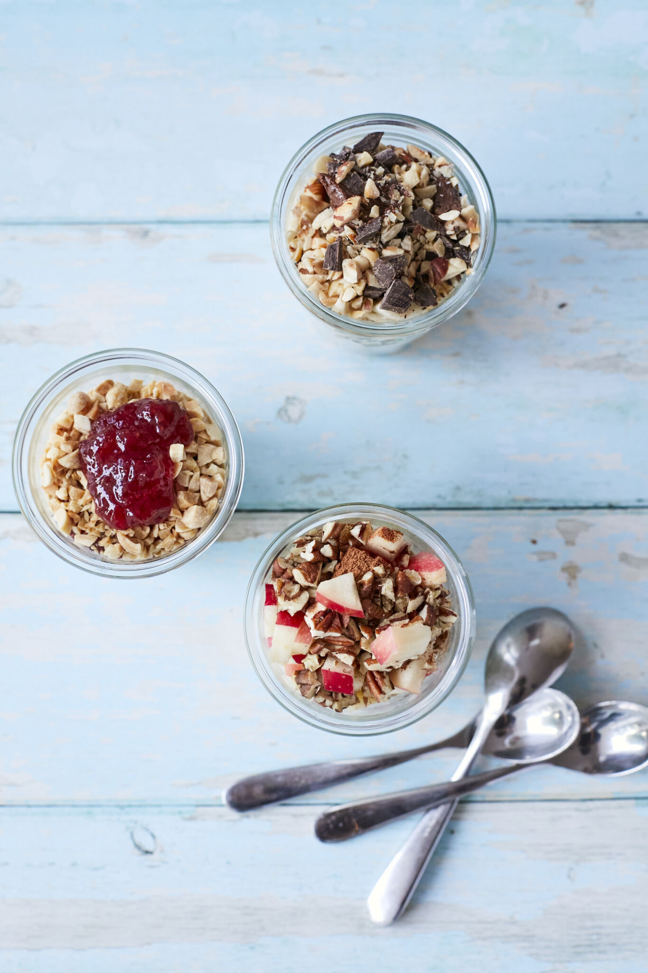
Taking depth into account, the metal spoon at pixel (x=354, y=767) and the clear glass jar with oats at pixel (x=384, y=229) are 21.1 centimetres apart.
Taking depth into account, the apple piece with red skin at pixel (x=400, y=642) and the glass jar at pixel (x=399, y=137) are 19.7 centimetres apart.
Taking depth into account, the spoon bowl at pixel (x=535, y=729) and the point at (x=590, y=72) are 27.6 centimetres apart.
Taking depth into account, the point at (x=552, y=291) and the point at (x=108, y=682) are 24.8 centimetres apart.
